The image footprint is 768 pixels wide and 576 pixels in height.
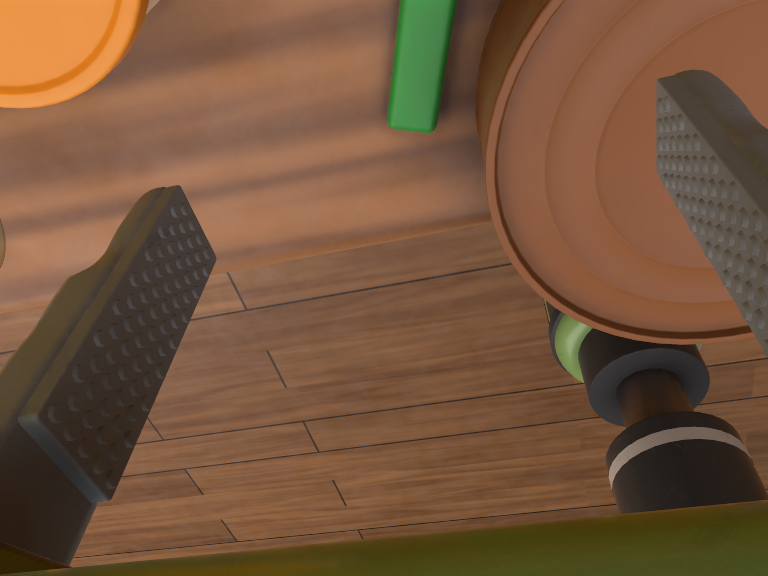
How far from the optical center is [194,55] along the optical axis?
0.891 feet

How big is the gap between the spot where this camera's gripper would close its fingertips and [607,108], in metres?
0.11

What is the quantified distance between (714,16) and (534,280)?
0.362 ft

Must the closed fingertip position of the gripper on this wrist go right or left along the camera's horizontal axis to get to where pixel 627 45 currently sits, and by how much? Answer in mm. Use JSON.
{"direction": "right", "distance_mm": 72}

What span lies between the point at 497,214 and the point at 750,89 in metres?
0.09

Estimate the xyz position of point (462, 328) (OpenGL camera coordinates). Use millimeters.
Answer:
(178, -92, -1449)

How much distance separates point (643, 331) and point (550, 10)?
14.5 centimetres

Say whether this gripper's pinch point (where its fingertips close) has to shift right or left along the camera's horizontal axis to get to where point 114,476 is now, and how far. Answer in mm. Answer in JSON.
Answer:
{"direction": "left", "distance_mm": 51}

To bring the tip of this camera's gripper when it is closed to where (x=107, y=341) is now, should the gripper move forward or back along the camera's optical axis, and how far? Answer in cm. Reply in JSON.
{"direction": "back", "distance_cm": 3.2}

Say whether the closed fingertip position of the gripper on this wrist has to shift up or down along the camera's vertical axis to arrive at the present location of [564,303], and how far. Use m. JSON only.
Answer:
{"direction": "down", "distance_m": 0.031}

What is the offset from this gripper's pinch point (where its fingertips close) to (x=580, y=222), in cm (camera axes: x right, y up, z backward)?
(7.0, 0.1, -10.3)

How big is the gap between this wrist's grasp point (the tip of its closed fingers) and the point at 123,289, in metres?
0.07

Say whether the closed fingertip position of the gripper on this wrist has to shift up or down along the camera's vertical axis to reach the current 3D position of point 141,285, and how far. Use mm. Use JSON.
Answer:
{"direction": "down", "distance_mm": 24}

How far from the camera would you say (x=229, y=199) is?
1.032ft

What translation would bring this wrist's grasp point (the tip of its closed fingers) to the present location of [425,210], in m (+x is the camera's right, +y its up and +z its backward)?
(0.014, 0.013, -0.169)

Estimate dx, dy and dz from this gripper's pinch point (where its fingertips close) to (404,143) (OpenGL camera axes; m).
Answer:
(0.003, 0.041, -0.147)

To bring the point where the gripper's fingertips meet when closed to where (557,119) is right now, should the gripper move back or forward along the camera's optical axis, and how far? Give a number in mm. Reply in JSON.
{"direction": "forward", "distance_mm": 78}

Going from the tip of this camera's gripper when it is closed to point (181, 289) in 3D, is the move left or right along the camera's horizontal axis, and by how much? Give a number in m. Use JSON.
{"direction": "left", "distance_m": 0.051}

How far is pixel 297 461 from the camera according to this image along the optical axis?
5.855 ft

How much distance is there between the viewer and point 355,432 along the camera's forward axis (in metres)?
1.69
